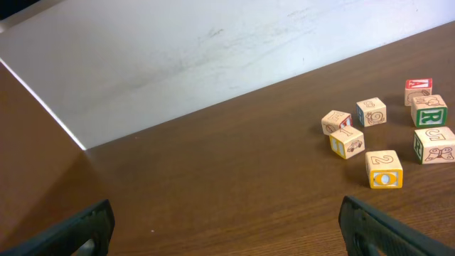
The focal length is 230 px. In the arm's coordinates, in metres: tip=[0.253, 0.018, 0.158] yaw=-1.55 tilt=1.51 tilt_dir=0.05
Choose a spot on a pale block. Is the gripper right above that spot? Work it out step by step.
Pale block: at (384, 169)
Where the gripper would land: below the image
Gap right in the image ≈ 0.127 m
Gap up in the image ≈ 0.122 m
Image right, in the arm's axes = (cos(yaw), sin(yaw)) = (cos(-1.55), sin(-1.55)) = (0.021, -1.000)
Image up, in the arm's axes = (-sin(yaw), cos(yaw)) = (1.000, 0.021)
Move = gap right * image right + gap up * image up = 0.127 * (0.021, -1.000) + 0.122 * (1.000, 0.021) = (0.125, -0.124) m
Target = tip + move = (0.253, 0.018) + (0.125, -0.124) = (0.378, -0.106) m
Distance to move = sqrt(0.125^2 + (-0.124)^2) = 0.176 m
Lined up (within 0.02 m)? 0.176 >= 0.02, so no
